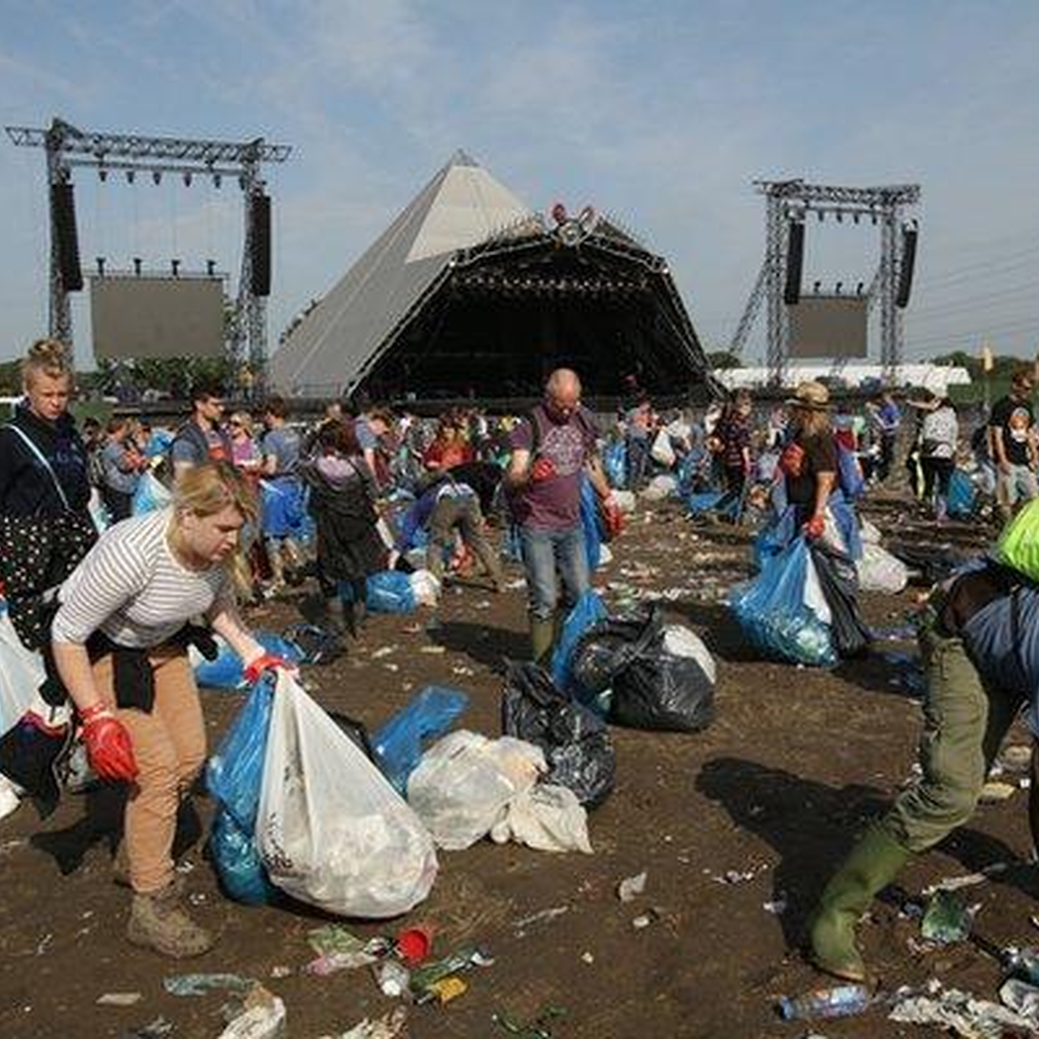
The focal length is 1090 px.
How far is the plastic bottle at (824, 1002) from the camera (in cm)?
291.4
